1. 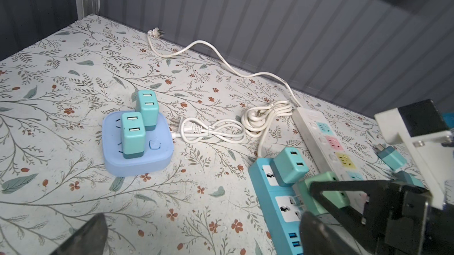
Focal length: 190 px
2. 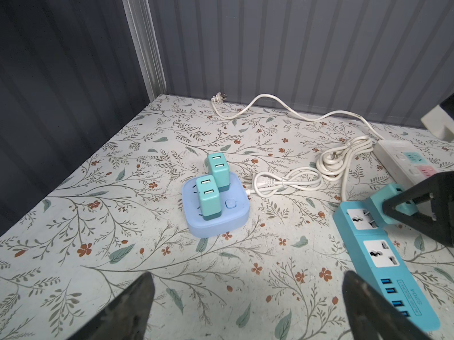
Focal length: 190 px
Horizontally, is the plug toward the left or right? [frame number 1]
Left
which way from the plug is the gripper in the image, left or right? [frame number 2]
Left
